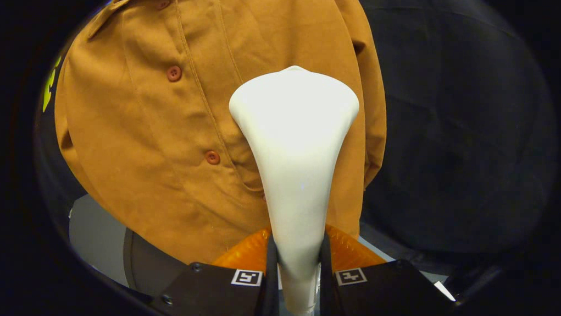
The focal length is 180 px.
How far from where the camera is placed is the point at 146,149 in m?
0.138

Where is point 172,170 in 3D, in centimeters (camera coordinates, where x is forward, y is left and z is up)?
(15.7, 10.8, -1.6)

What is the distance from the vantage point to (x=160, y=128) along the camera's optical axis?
13.6 centimetres

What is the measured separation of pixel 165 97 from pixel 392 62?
61.5 centimetres

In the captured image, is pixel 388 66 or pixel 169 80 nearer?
pixel 169 80

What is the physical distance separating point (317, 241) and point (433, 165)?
53.3cm

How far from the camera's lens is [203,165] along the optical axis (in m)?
0.163

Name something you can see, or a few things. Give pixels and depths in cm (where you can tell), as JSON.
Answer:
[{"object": "orange-brown shirt", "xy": [202, 109], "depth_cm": 13.6}, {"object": "white steamer", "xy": [295, 137]}]

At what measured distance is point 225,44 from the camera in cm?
11.2

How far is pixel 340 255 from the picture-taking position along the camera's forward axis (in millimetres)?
84

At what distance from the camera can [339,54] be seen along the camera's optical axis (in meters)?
0.137

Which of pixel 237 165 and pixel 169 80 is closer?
pixel 169 80

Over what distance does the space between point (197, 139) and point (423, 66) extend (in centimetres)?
58.6

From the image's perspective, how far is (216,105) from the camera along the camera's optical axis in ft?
0.454

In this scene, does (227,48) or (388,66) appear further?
(388,66)

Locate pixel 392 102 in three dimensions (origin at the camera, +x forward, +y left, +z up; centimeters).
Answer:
(47.6, -36.1, 20.7)

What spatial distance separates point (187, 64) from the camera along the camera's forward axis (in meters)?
0.112

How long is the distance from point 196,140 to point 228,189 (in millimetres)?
63
